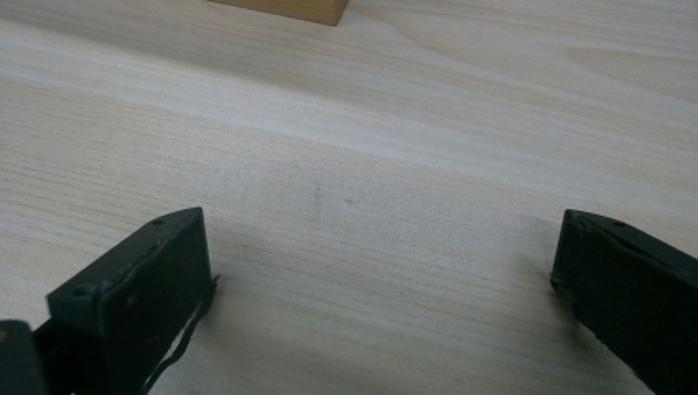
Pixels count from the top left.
Prompt: What depth does the camera see the surface at x=384, y=168 at in mm? Reply in plain English.
Response: The image puts the surface at x=384, y=168 at a depth of 114 mm.

Prompt: Which one is closer to the lens, the surface at x=511, y=92 or the surface at x=544, y=315, in this image? Reply in plain English.
Response: From the camera's viewpoint, the closer of the surface at x=511, y=92 and the surface at x=544, y=315 is the surface at x=544, y=315.

Prompt: Next: the surface at x=56, y=176 or the surface at x=218, y=71, which is closer to the camera? Reply in plain English.
Response: Of the surface at x=218, y=71 and the surface at x=56, y=176, the one nearer the lens is the surface at x=56, y=176.

